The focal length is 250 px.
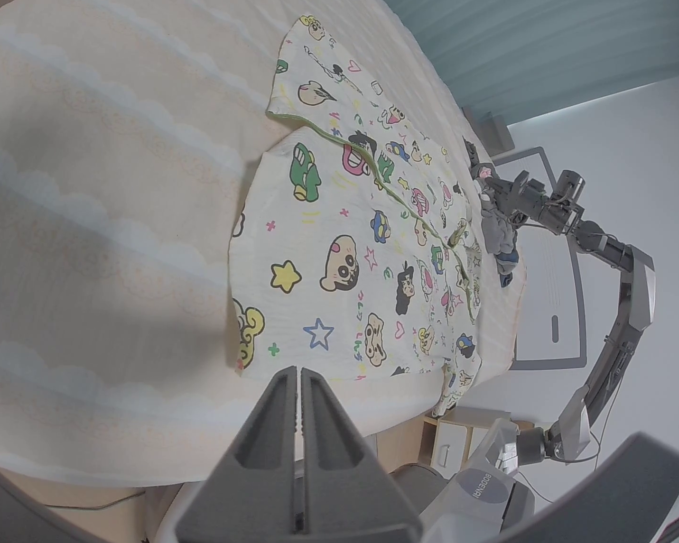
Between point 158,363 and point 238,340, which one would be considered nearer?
point 158,363

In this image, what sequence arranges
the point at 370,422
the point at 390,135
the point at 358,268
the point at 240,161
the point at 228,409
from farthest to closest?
the point at 390,135, the point at 370,422, the point at 358,268, the point at 240,161, the point at 228,409

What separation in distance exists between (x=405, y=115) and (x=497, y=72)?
1.60 m

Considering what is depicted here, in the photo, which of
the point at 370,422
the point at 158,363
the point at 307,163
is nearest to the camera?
the point at 158,363

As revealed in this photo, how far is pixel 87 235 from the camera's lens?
7.8 cm

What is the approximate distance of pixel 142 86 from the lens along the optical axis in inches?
3.83

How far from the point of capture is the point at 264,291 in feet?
0.49

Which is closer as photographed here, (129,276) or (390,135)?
(129,276)

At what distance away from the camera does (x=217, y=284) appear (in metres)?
0.13

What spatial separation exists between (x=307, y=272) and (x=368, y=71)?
401 mm

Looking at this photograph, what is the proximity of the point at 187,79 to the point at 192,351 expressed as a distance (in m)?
0.18

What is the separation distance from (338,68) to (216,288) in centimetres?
31.2

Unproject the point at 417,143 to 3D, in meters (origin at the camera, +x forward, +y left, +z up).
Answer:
(0.418, -0.152, 0.232)

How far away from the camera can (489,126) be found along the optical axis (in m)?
1.75

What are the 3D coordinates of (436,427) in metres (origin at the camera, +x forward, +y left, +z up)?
(1.272, -0.579, -0.896)

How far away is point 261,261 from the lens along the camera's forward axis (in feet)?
0.49

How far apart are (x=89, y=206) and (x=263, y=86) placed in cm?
17.5

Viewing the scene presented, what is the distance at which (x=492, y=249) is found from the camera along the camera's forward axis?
34.35 inches

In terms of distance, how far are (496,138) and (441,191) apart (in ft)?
6.36

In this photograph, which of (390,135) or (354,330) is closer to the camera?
(354,330)

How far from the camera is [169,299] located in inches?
4.26

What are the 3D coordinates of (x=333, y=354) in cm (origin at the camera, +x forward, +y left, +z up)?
(19.3, 0.4, -6.6)

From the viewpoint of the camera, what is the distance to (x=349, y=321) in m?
0.21
